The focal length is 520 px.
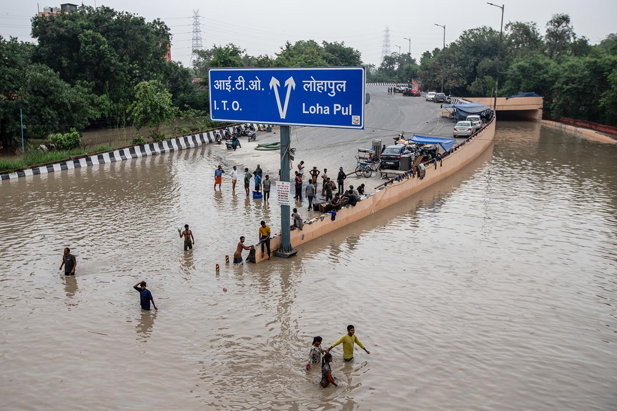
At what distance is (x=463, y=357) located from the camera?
1152 centimetres

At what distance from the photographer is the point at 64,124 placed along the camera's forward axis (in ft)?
129

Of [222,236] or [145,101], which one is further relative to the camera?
[145,101]

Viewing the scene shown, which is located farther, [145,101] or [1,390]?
[145,101]

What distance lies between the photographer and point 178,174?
30.5 m

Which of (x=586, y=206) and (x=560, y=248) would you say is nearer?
(x=560, y=248)

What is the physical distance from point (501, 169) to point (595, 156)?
977cm

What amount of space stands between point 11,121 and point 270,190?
21.3 m

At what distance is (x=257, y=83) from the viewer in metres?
17.2

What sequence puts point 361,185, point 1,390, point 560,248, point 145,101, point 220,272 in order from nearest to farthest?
point 1,390
point 220,272
point 560,248
point 361,185
point 145,101

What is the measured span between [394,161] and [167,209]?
43.5 feet

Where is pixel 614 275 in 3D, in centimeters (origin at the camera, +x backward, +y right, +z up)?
(-1644, 962, -222)

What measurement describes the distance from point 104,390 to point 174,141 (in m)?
31.1

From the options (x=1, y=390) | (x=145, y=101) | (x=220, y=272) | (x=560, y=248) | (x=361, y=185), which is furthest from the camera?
(x=145, y=101)

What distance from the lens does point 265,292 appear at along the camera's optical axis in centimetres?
1474

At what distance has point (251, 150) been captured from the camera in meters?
37.9

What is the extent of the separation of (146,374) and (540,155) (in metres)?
35.9

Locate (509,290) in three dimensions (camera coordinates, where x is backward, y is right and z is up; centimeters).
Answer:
(-1528, 588, -247)

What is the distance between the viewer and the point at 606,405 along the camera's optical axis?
9938 mm

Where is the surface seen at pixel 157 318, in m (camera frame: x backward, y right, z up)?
(-12.91, -3.73, -2.80)

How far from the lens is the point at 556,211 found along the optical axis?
947 inches

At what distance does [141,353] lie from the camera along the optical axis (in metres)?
11.3

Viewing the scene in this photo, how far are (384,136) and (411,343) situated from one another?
3268cm
